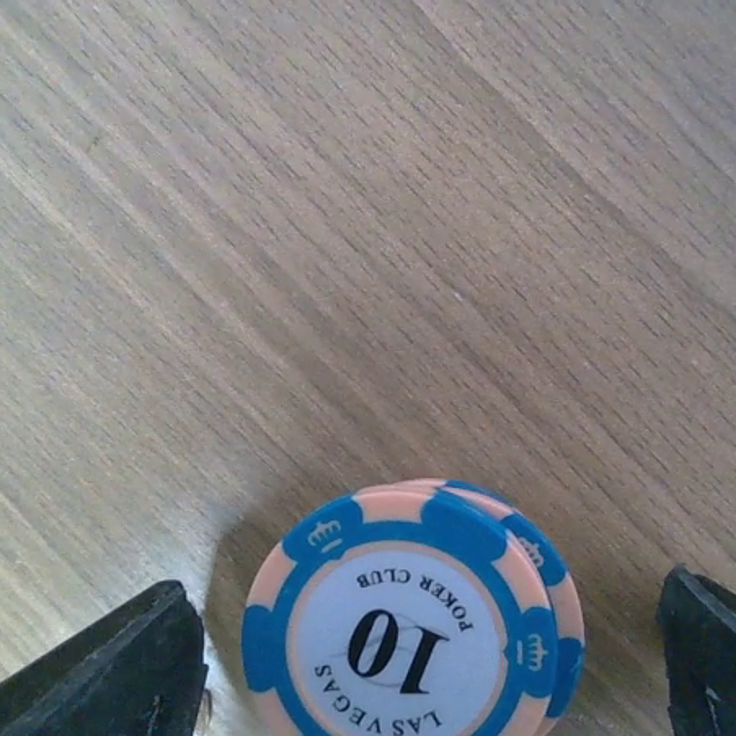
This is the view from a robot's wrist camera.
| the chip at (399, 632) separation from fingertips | 1.7 centimeters. |
